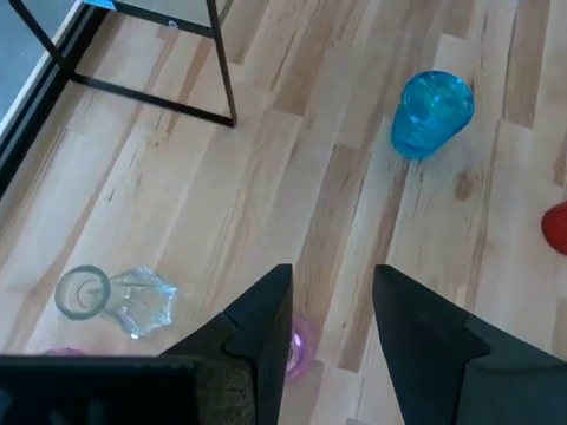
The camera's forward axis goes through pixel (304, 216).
How far and in which direction is the blue vase from the gripper's fingertips? Give it as x, y, z in metres using camera axes x right, y down, z forward. (0.114, -0.121, 0.248)
